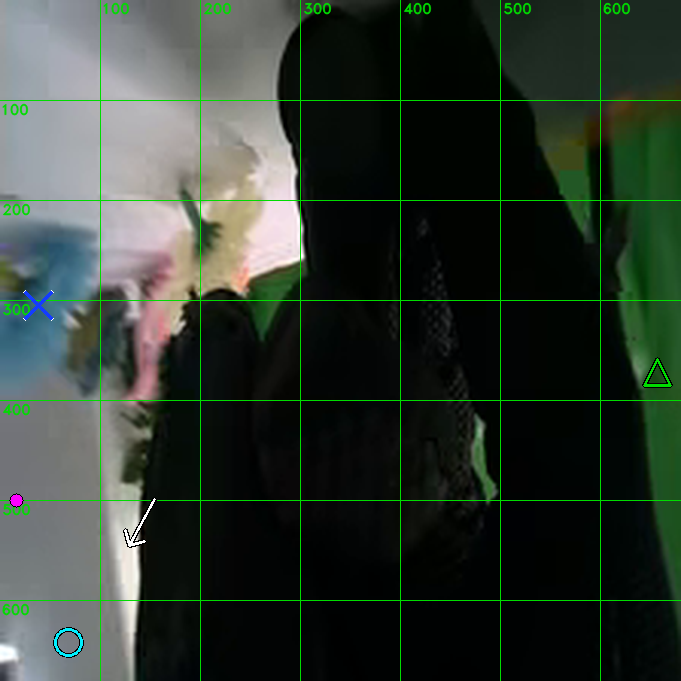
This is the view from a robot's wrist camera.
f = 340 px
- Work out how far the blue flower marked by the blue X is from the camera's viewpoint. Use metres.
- Approximately 0.13 m.
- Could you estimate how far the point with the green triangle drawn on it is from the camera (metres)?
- Approximately 1.15 m.
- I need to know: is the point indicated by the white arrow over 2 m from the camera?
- Yes.
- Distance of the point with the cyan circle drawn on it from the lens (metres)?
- Approximately 2.77 m.
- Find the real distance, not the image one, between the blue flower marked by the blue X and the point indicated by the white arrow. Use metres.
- Approximately 3.27 m.
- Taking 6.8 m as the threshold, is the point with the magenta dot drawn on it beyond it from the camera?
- No.
